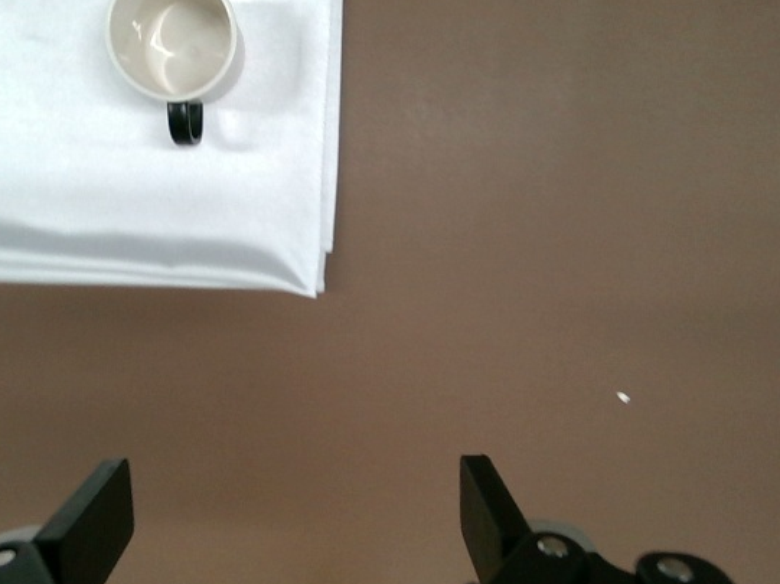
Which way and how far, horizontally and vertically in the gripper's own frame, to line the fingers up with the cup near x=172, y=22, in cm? Move the gripper 12.4 cm to the left and 22.8 cm up.
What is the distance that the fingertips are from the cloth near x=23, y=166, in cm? That's about 44.3 cm.
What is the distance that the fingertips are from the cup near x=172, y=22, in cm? That's about 42.9 cm.
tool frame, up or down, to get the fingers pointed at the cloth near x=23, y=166 Go up.
